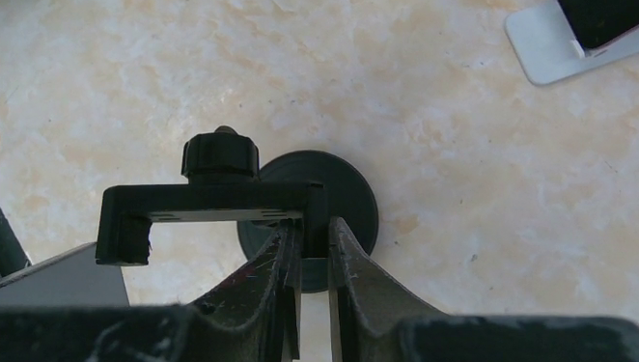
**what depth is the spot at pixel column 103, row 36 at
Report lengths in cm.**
Looks like 38.6 cm.

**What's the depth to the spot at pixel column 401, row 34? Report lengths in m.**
It's about 0.354 m away.

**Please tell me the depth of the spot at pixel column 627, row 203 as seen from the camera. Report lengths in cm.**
Around 31.5 cm.

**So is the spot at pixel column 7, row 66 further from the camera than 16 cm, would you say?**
Yes.

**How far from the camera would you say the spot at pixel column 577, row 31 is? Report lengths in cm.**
Roughly 28.6 cm.

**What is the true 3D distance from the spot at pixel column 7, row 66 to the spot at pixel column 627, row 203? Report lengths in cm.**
They're about 55.4 cm apart.

